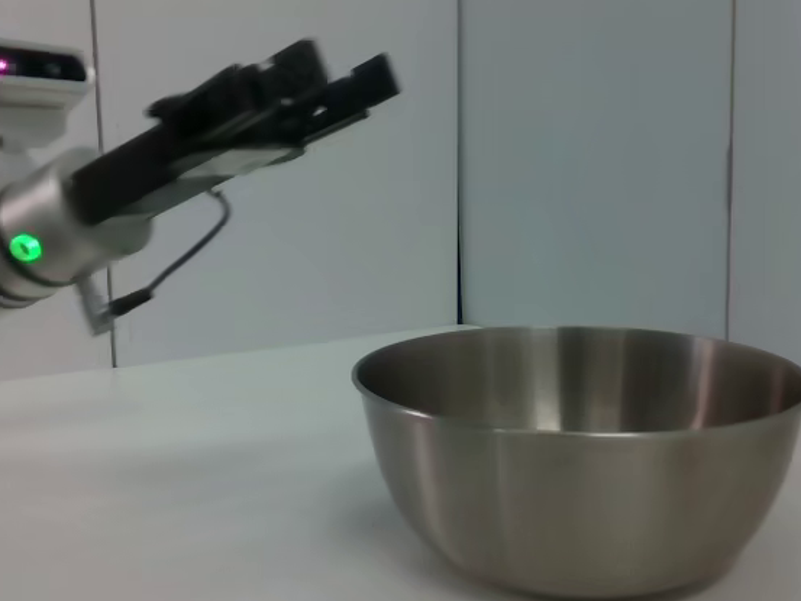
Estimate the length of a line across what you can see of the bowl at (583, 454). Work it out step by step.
Real size ≈ 18.3 cm
Opposite edges: (378, 463), (790, 463)
Size in the image = 790 - 378 = 412 px
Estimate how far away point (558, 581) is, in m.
0.376
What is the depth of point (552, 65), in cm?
90.0
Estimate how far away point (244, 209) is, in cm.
94.1
